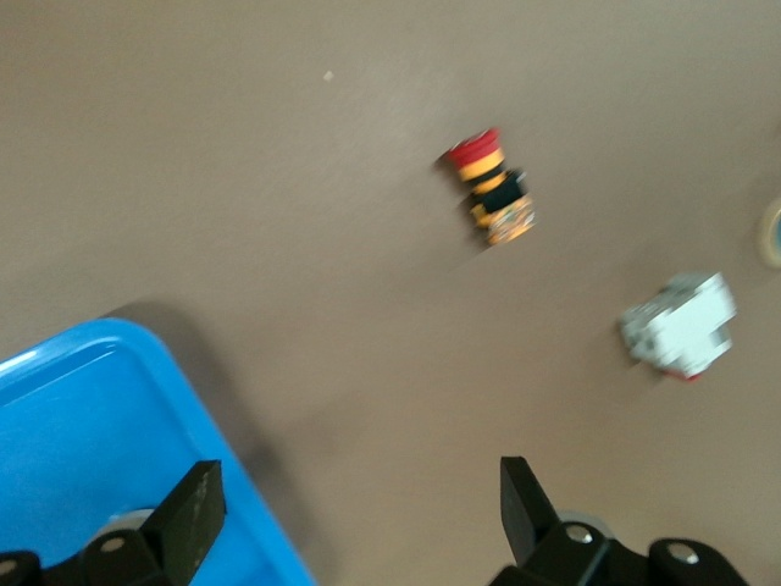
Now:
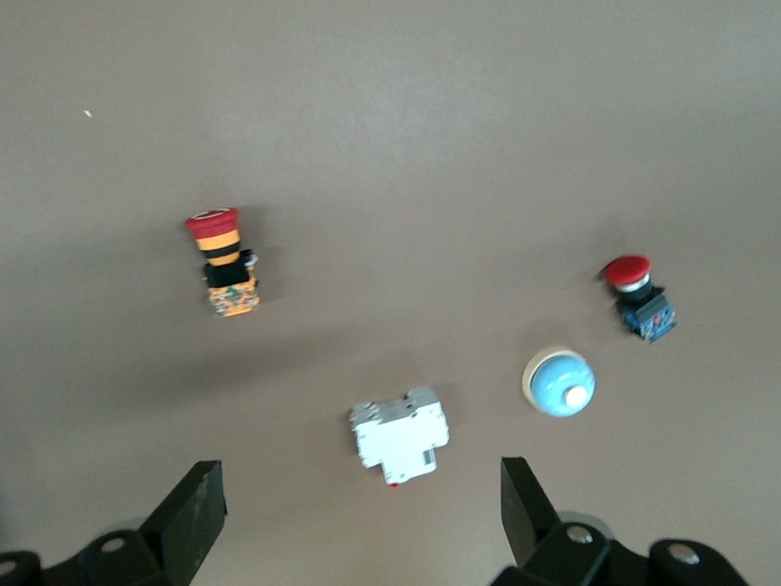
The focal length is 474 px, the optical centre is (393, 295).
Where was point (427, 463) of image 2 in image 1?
[721, 342]
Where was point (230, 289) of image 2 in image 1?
[507, 211]
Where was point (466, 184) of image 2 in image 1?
[666, 58]
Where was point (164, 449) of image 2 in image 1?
[463, 415]
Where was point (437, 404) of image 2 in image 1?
[716, 276]
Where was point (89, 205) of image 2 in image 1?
[347, 170]
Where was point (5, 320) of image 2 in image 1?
[292, 316]
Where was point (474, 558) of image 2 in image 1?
[763, 449]
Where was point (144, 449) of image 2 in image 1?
[445, 421]
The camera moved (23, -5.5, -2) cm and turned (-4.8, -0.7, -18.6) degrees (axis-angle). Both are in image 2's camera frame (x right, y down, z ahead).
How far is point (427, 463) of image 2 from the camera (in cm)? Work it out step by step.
Match in image 1: (721, 342)
Lens distortion: small
Corrected for the turn = (721, 342) rotated by (4.8, 0.7, 18.6) degrees = (699, 405)
Shift in x = 699 - 427 = 272 px
Pixels from centre = 699 - 393 = 306 px
Depth = (focal length × move right - pixels from centre × move ahead) / shift = (474 × 23 - 306 × (-2)) / 272 = (10902 - (-612)) / 272 = 11514 / 272 = 42.3 cm
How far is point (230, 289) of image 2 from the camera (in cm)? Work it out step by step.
Match in image 1: (507, 211)
Lens distortion: small
Corrected for the turn = (507, 211) rotated by (4.8, 0.7, 18.6) degrees = (543, 213)
Shift in x = 543 - 230 = 313 px
Pixels from centre = 543 - 393 = 150 px
Depth = (focal length × move right - pixels from centre × move ahead) / shift = (474 × 23 - 150 × (-2)) / 313 = (10902 - (-300)) / 313 = 11202 / 313 = 35.8 cm
